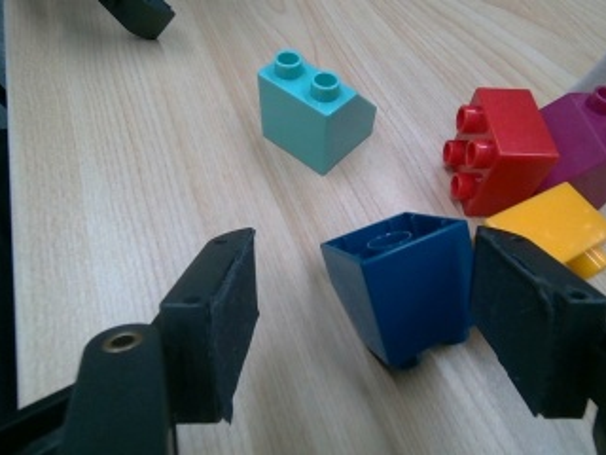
Operator: Depth check: is the magenta brick at (597, 143) in front of the upturned dark blue brick at (404, 285) from the camera's point of view?
1. No 2. Yes
Robot: 1. No
Operator: I want to know how far the teal brick at (315, 109) is from the camera.
1. 8.5 inches 2. 5.2 inches 3. 1.9 inches 4. 3.1 inches
Robot: 2. 5.2 inches
Operator: Is the distance from the camera to pixel (470, 48) greater than the distance to the orange brick at (555, 228)?
1. No 2. Yes
Robot: 2. Yes
Operator: Checking: how far is the red brick at (499, 146) from my camera right now?
1. 1.4 inches 2. 4.7 inches 3. 8.5 inches 4. 2.6 inches
Robot: 2. 4.7 inches
Operator: Judging by depth only, is pixel (449, 19) nearer to the viewer than pixel (154, 118)?
1. Yes 2. No
Robot: 2. No
